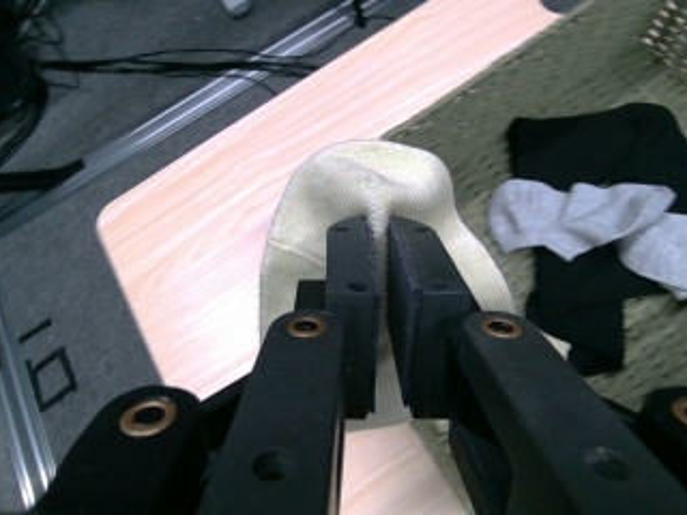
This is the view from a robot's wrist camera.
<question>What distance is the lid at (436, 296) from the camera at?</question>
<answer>I can't tell, because I don't see any lid.</answer>
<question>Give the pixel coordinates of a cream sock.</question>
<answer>(320, 202)</answer>
